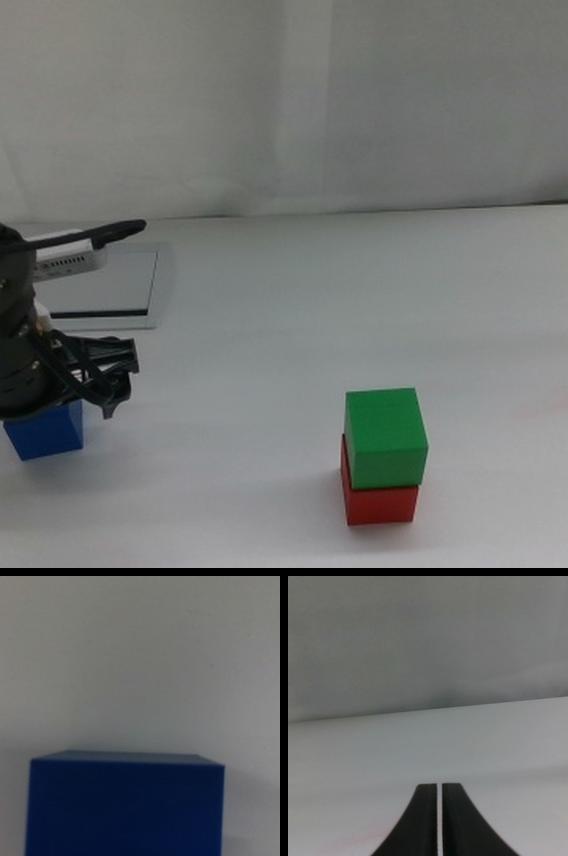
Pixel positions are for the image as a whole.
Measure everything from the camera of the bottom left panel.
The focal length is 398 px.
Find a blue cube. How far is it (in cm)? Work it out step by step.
Location: (125, 823)
Opposite edges: (27, 821), (221, 827)
Size in pixels = √((221 − 27)² + (827 − 821)²) = 194 px
Actual size ≈ 6.0 cm
Depth = focal length × actual size ÷ size in pixels = 398 × 6.0 ÷ 194 = 12.3 cm
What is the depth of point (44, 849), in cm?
12.2
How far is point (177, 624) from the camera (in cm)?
15.4
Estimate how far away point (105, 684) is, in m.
0.157
